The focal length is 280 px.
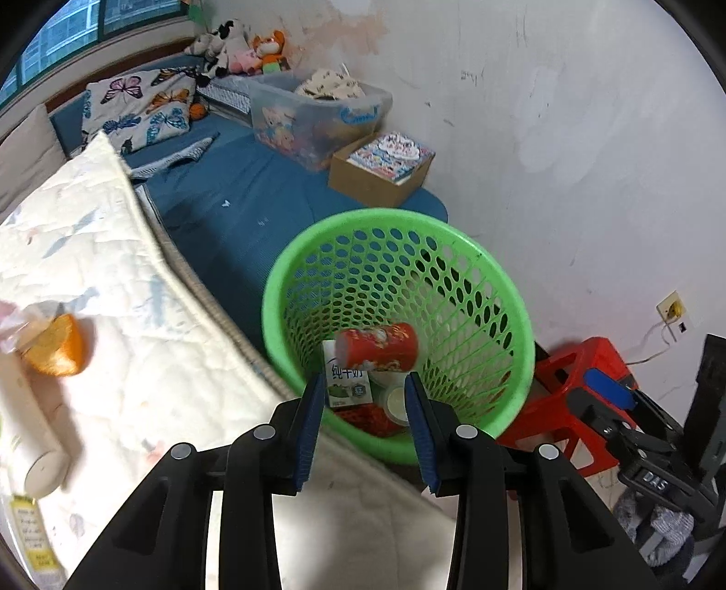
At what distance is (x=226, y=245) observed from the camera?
1.941ft

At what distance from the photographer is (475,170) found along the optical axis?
2.425 ft

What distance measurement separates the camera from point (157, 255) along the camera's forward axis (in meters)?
0.19

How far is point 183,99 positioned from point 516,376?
1555 millimetres

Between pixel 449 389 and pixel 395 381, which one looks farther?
pixel 395 381

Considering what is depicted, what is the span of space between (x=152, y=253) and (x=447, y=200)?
860mm

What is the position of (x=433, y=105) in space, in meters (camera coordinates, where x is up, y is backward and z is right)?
(0.570, -0.692, 0.212)

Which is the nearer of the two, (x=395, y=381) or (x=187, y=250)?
(x=395, y=381)

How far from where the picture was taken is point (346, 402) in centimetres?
38.3

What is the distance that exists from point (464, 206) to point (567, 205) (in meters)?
0.34

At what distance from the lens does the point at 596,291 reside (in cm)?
64.6

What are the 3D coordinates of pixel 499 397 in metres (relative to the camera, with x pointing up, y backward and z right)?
(-0.098, -0.238, 0.133)

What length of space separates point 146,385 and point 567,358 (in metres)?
0.92

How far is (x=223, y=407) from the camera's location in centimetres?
14.1

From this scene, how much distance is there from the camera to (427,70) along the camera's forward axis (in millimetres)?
626

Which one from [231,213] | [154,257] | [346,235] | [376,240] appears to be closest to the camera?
[154,257]

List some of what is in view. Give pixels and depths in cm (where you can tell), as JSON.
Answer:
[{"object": "white tube", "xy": [31, 437]}, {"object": "milk carton", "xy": [346, 382], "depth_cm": 39.8}, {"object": "cardboard box", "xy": [376, 179], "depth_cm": 68.4}, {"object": "white quilt", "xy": [110, 271]}, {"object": "green mesh basket", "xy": [280, 290]}, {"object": "red printed cup", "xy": [378, 347], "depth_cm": 37.9}]

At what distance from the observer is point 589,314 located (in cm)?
70.0
